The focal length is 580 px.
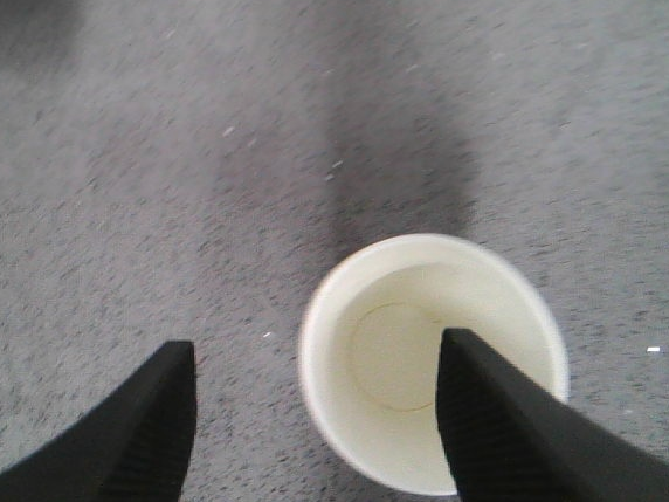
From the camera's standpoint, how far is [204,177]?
353 mm

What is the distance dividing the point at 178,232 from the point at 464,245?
197 mm

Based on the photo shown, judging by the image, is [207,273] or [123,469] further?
[207,273]

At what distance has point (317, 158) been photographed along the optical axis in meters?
0.353

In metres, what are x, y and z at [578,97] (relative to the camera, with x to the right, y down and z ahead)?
(0.149, -0.094, 0.356)

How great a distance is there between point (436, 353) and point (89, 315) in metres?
0.202

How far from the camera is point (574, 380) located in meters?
0.321

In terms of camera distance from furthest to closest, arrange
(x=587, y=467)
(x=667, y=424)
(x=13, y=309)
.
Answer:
(x=13, y=309) → (x=667, y=424) → (x=587, y=467)

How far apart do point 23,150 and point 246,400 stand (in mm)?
212

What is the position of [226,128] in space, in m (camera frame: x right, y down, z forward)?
(-0.068, -0.078, 0.359)

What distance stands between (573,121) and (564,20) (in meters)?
0.070

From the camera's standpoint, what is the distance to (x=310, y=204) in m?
0.347

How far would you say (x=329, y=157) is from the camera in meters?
0.353

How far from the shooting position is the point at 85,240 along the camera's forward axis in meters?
0.346

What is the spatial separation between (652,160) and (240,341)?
0.263 metres

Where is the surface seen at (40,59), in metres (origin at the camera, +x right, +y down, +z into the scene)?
(-0.196, -0.128, 0.374)

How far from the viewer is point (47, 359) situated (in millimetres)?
331

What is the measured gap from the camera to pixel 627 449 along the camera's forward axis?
3.06 inches

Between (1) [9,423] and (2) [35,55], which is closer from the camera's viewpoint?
(1) [9,423]

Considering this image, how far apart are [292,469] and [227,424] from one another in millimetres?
43

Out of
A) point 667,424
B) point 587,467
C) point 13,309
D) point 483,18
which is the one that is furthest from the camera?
point 483,18

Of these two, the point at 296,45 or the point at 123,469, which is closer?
the point at 123,469

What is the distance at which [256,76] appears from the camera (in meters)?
0.366
